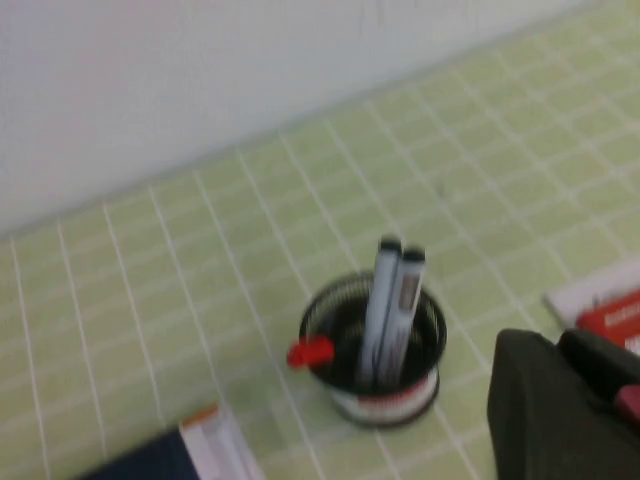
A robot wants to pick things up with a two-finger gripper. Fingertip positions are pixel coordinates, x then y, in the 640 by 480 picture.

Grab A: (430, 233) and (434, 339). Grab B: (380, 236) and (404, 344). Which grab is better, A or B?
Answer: B

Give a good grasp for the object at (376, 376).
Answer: [[368, 267], [441, 285]]

